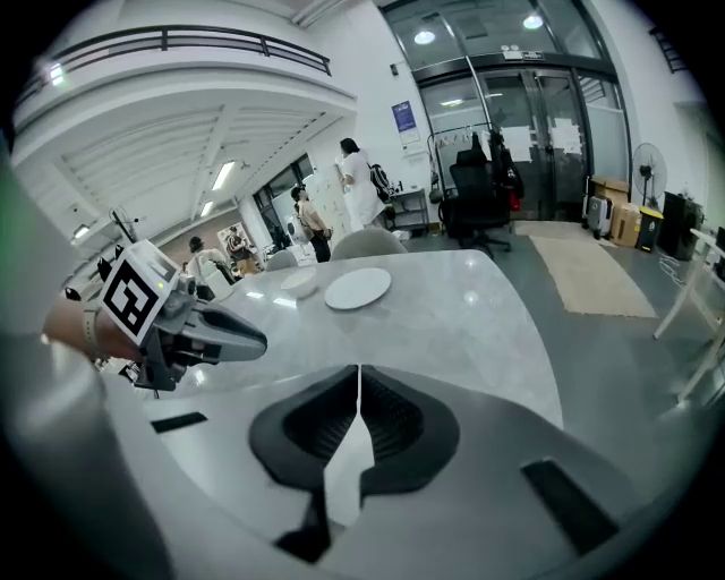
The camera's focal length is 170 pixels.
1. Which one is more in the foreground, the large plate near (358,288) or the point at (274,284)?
large plate near (358,288)
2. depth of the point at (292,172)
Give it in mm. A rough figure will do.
3843
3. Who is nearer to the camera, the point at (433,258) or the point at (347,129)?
point at (433,258)
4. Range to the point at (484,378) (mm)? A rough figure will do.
151
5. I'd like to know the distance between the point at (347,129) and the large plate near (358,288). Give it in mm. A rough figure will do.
3451
